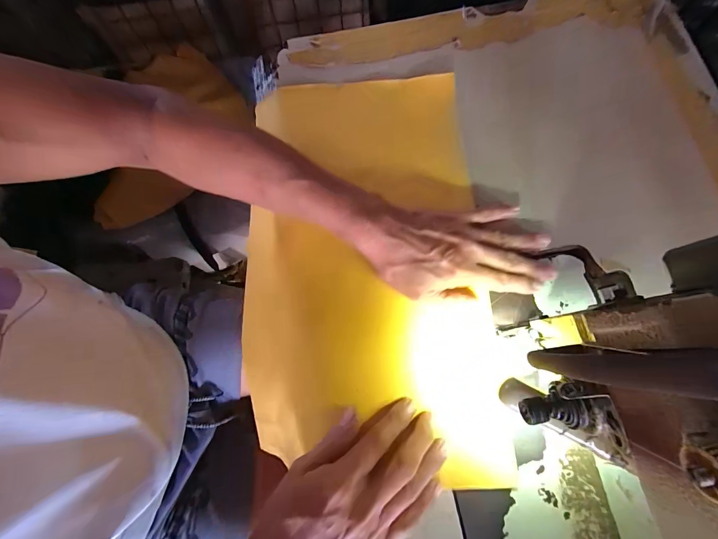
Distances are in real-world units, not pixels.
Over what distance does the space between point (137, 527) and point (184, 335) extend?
21.7 cm

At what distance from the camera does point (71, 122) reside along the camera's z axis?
0.745 feet

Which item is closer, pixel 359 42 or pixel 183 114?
pixel 183 114

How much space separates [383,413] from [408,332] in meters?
0.078

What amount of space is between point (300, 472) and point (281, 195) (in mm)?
223

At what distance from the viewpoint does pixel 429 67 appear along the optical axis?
370mm

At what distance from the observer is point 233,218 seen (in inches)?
30.25

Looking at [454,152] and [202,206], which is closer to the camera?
[454,152]

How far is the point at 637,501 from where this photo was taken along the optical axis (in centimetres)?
26.0

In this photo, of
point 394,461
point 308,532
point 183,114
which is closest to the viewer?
point 308,532

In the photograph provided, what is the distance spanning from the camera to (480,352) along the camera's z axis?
0.968 ft

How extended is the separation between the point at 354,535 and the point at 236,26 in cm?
109.0

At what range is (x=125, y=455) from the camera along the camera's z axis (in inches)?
11.37

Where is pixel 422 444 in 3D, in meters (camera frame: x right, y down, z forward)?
(0.050, 0.137, 0.252)

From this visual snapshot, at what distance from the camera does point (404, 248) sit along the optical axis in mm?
269

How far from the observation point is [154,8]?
760 millimetres

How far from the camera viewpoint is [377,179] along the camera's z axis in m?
0.338

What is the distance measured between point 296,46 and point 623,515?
22.03 inches

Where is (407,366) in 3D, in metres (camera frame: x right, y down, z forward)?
(0.047, 0.093, 0.309)

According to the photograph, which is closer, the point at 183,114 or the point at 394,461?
the point at 394,461

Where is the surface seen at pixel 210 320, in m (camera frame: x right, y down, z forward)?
(-0.201, 0.069, 0.435)

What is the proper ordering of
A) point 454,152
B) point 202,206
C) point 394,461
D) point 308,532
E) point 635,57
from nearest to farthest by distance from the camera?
point 308,532 < point 394,461 < point 454,152 < point 635,57 < point 202,206

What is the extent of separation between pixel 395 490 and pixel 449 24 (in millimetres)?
479
